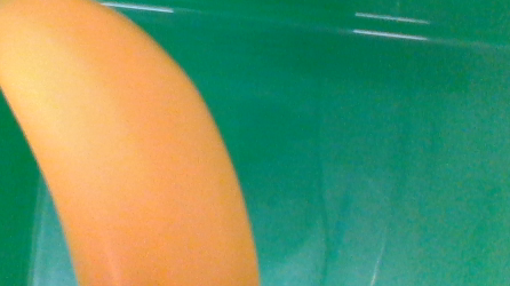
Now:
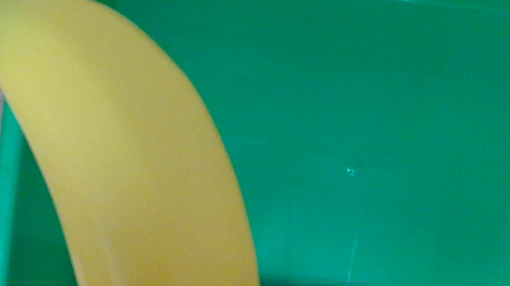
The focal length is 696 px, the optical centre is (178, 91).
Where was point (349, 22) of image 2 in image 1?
[449, 91]
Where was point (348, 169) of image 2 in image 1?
out of view
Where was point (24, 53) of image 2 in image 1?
moved
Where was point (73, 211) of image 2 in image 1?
moved
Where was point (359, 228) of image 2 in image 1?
out of view
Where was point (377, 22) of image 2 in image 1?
[499, 91]
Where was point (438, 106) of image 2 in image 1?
out of view
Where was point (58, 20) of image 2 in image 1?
moved
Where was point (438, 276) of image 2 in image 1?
out of view
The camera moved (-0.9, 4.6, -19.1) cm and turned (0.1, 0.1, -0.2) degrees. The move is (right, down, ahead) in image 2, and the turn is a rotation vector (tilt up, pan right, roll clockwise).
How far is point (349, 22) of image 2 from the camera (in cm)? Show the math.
In image 1: (449, 91)
Lens distortion: small
Without the rotation = (449, 91) rotated by (-0.1, -0.1, 0.2) degrees = (448, 93)
Parallax in x = 448 - 349 = 99 px
Pixels from centre = 448 - 178 = 270 px
Depth = (focal length * move right - pixels from centre * move ahead) / parallax = (696 * (-0.9) - 270 * (-19.1)) / 99 = (-626.4 - (-5157)) / 99 = 4530.6 / 99 = 45.8 cm
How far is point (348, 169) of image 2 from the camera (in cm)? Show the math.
In image 1: out of view, so can't triangulate
Depth ~ 47.0 cm
